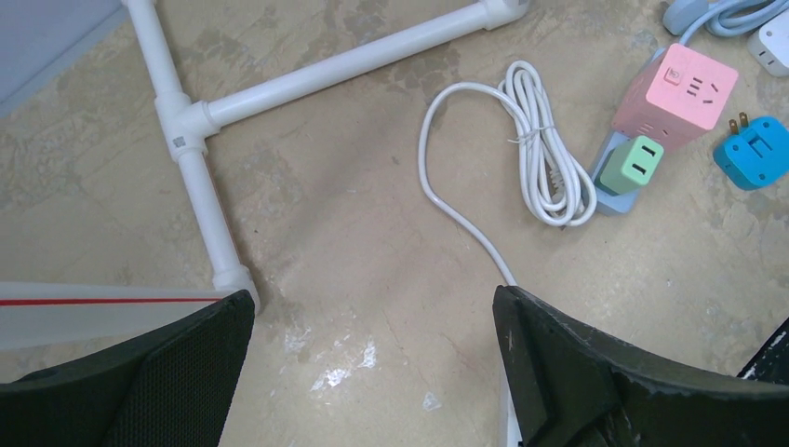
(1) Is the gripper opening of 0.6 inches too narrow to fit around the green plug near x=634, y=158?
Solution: Yes
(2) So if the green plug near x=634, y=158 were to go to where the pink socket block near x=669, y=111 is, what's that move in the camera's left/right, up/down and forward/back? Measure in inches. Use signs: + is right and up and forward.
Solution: [1.0, 1.5, -0.2]
